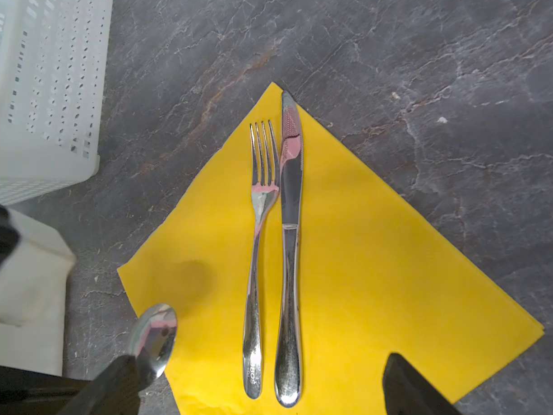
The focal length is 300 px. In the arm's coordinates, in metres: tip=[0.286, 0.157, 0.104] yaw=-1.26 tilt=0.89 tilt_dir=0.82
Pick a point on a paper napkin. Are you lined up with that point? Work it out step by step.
Paper napkin: pixel (374, 272)
Spot straight below the gripper: (341, 340)
Gap right in the picture ≈ 0.021 m
Gap up in the picture ≈ 0.033 m
Picture right, in the arm's axes = (cos(yaw), sin(yaw)) = (cos(-1.26), sin(-1.26)) = (0.306, -0.952)
Picture up, in the arm's axes = (-sin(yaw), cos(yaw)) = (0.952, 0.306)
Move = gap right × picture right + gap up × picture up = 0.021 × (0.306, -0.952) + 0.033 × (0.952, 0.306) = (0.038, -0.010) m
New position = tip + move = (0.286, 0.157) + (0.038, -0.010) = (0.324, 0.147) m
Distance to move = √(0.038² + (-0.010)²) = 0.039 m
Lined up (within 0.02 m)? 0.039 ≥ 0.02, so no
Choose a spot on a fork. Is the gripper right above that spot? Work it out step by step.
Fork: pixel (263, 164)
Spot straight below the gripper: (341, 340)
Gap right in the picture ≈ -0.045 m
Gap up in the picture ≈ 0.107 m
Picture right, in the arm's axes = (cos(yaw), sin(yaw)) = (cos(-1.26), sin(-1.26)) = (0.306, -0.952)
Picture up, in the arm's axes = (-sin(yaw), cos(yaw)) = (0.952, 0.306)
Move = gap right × picture right + gap up × picture up = -0.045 × (0.306, -0.952) + 0.107 × (0.952, 0.306) = (0.088, 0.076) m
New position = tip + move = (0.286, 0.157) + (0.088, 0.076) = (0.374, 0.233) m
Distance to move = √(0.088² + 0.076²) = 0.116 m
Lined up (within 0.02 m)? 0.116 ≥ 0.02, so no
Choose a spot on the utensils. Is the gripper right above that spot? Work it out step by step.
Utensils: pixel (290, 207)
Spot straight below the gripper: (341, 340)
Gap right in the picture ≈ -0.025 m
Gap up in the picture ≈ 0.074 m
Picture right, in the arm's axes = (cos(yaw), sin(yaw)) = (cos(-1.26), sin(-1.26)) = (0.306, -0.952)
Picture up, in the arm's axes = (-sin(yaw), cos(yaw)) = (0.952, 0.306)
Move = gap right × picture right + gap up × picture up = -0.025 × (0.306, -0.952) + 0.074 × (0.952, 0.306) = (0.063, 0.046) m
New position = tip + move = (0.286, 0.157) + (0.063, 0.046) = (0.349, 0.203) m
Distance to move = √(0.063² + 0.046²) = 0.078 m
Lined up (within 0.02 m)? 0.078 ≥ 0.02, so no
